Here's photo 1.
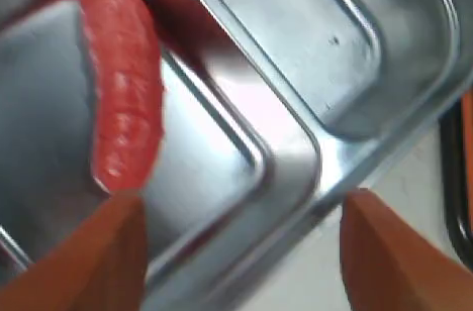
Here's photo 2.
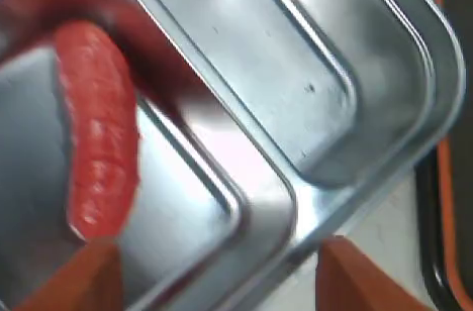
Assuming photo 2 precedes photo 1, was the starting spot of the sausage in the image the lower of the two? Yes.
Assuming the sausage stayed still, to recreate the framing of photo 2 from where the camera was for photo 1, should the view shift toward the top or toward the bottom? Toward the top.
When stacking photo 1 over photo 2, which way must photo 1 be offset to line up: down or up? Down.
